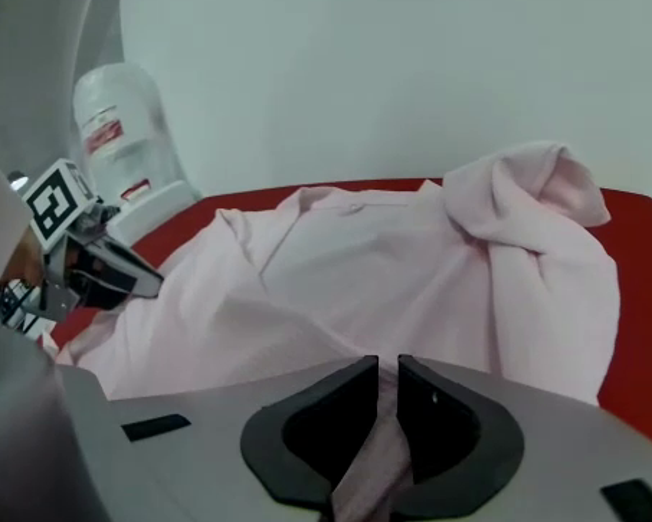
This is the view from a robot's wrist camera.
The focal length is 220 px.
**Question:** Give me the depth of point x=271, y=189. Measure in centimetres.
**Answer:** about 54.0 cm

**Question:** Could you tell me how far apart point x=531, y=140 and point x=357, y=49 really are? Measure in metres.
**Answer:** about 0.323 m

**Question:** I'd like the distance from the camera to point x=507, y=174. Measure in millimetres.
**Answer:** about 122 mm

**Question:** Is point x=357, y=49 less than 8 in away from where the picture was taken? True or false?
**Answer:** false

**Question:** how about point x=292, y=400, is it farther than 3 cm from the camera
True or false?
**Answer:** true

